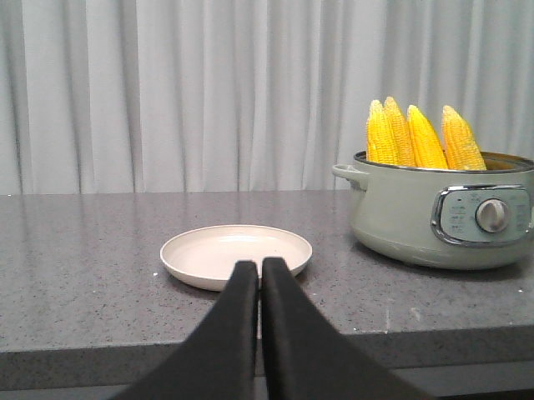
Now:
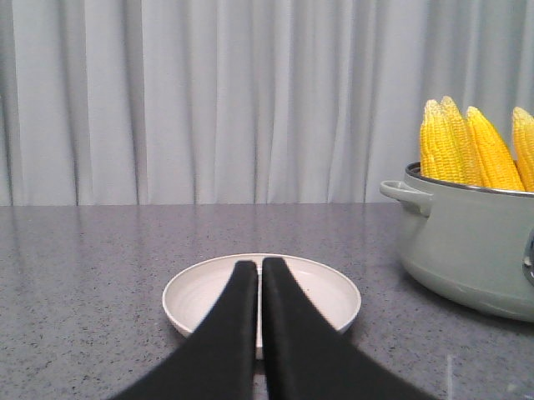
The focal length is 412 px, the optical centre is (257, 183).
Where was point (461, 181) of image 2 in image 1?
[396, 164]
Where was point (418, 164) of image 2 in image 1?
[365, 152]
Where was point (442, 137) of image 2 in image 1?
[382, 130]
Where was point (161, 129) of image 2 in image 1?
[154, 126]
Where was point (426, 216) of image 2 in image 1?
[364, 190]
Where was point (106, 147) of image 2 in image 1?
[106, 142]
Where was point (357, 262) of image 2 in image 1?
[318, 233]
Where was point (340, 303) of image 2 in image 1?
[297, 257]
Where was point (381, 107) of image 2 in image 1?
[347, 106]
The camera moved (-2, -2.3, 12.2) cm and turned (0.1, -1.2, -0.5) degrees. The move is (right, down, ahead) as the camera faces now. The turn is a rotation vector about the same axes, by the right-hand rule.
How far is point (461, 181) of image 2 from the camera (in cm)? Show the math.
In image 1: (396, 164)
Lens distortion: small
With the camera's turn undone = (396, 164) rotated by (-0.1, 1.2, 0.5) degrees = (406, 166)
Parallax in x = 406 - 461 = -55 px
Pixels from centre = 406 - 257 = 149 px
Depth = (focal length * move right - pixels from centre * move ahead) / parallax = (412 * (-2) - 149 * 12.2) / (-55) = (-824 - 1817.8) / (-55) = -2641.8 / (-55) = 48.0 cm
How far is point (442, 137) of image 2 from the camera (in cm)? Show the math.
In image 1: (382, 130)
Lens distortion: small
With the camera's turn undone = (382, 130) rotated by (-0.1, 1.2, 0.5) degrees = (392, 132)
Parallax in x = 392 - 442 = -50 px
Pixels from centre = 392 - 257 = 135 px
Depth = (focal length * move right - pixels from centre * move ahead) / parallax = (412 * (-2) - 135 * 12.2) / (-50) = (-824 - 1647) / (-50) = -2471 / (-50) = 49.4 cm
